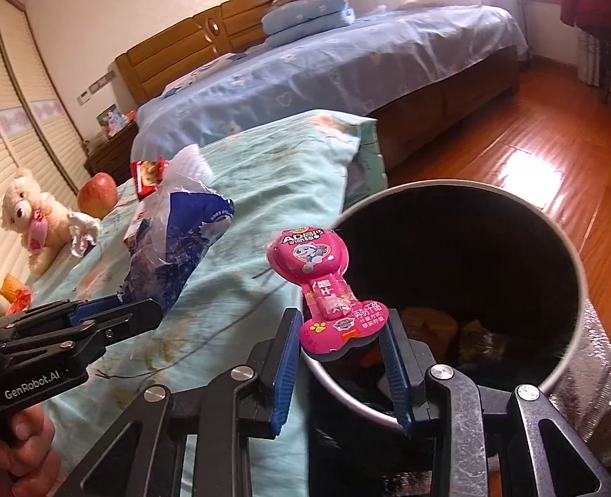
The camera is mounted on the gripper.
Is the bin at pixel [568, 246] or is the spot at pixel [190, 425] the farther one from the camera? The bin at pixel [568, 246]
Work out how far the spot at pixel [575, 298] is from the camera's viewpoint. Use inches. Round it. Approximately 5 in
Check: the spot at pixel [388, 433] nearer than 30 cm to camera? Yes
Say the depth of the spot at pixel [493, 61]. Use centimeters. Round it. Approximately 94 cm
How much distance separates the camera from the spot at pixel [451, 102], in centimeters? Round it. Approximately 94 cm
